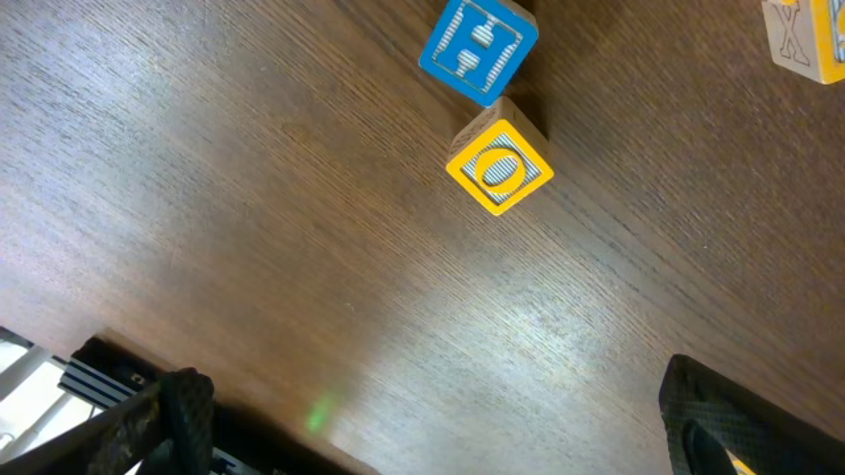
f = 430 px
The approach depth from the fingertips to the blue-topped block is about 8 cm.
To grasp the blue-topped block, the jaws have to slide right.
